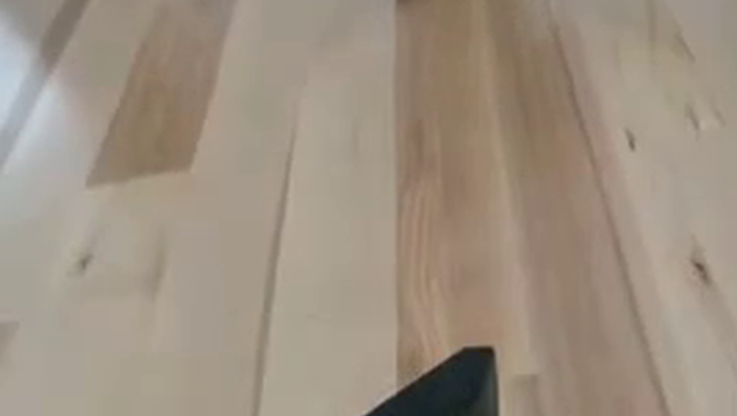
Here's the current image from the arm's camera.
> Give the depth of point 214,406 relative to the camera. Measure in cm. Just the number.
29.4
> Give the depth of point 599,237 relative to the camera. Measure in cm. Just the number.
30.2
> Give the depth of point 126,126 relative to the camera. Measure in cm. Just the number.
44.6
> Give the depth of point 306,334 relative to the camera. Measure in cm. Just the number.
30.7
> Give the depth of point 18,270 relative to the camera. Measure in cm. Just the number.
37.7
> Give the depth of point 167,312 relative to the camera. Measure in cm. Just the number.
33.4
